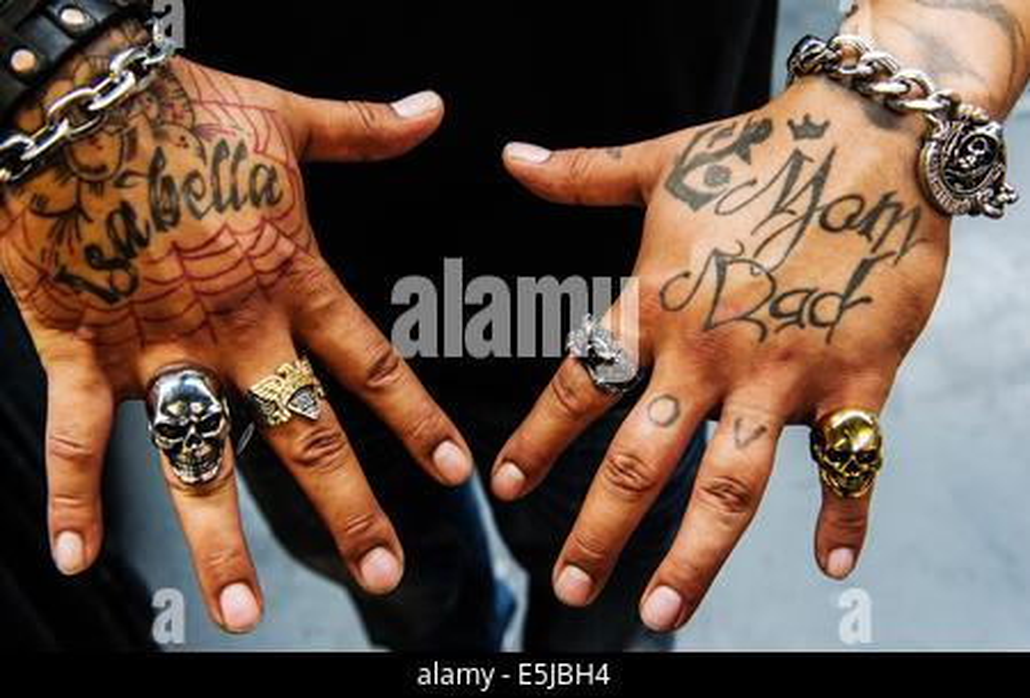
width of the gold ring at (848, 451) in cm? A rough figure will do. Just the number.
=> 2
Give me a length estimate for the silver ring at (188, 422). Report lengths in cm. A rough figure will do. Just the number.
=> 4
Would the silver ring at (188, 422) make it through a 4 cm-wide passage?
=> yes
Depth to the chunky link bracelet at (948, 122), please. Report lengths in cm. A rough figure will do. Just the number.
=> 46
How far from the camera would you say the silver ring at (188, 422) is in cm? A rough figure will do. Just the number.
=> 46
How long is it, the chunky link bracelet at (948, 122) in cm? A rough figure will do. Just the number.
=> 9
